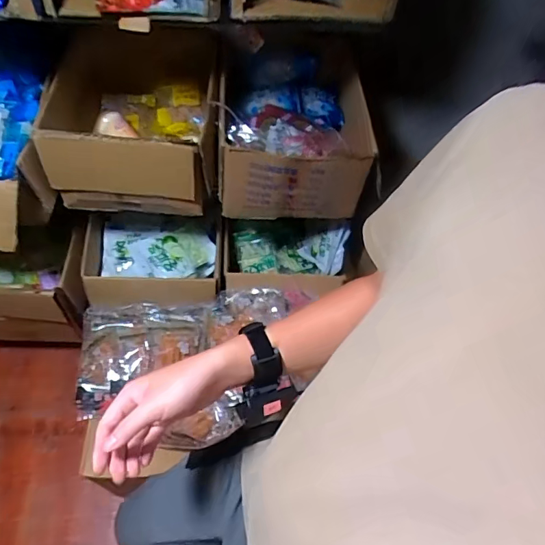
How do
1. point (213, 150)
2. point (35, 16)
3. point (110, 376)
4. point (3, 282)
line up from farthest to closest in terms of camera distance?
point (3, 282) > point (110, 376) > point (213, 150) > point (35, 16)

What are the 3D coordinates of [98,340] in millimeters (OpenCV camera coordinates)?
(-461, 181, 1227)

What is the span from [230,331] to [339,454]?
0.914m

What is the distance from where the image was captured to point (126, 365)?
3.900 ft

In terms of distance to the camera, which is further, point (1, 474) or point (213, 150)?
point (1, 474)

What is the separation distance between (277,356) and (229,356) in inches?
2.18

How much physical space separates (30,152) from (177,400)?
0.693 metres

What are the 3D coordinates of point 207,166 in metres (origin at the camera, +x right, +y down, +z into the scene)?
(-0.146, -0.238, 1.040)

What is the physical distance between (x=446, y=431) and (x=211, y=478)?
0.478 m

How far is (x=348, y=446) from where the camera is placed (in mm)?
355

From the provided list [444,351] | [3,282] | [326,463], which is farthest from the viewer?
[3,282]

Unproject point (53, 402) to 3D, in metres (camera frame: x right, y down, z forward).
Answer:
(-0.722, 0.429, 1.521)

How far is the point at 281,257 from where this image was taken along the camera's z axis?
1.507 m

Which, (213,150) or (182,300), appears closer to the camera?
(213,150)

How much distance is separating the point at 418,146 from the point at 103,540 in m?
1.545

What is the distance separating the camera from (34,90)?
1057mm

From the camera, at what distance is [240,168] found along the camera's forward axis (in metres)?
1.017

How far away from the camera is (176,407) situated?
0.473 m

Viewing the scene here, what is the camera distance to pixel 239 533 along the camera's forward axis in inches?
24.36

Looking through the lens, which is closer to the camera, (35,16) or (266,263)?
(35,16)

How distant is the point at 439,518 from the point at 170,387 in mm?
294

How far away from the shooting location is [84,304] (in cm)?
125.7

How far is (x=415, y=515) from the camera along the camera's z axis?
0.271 meters
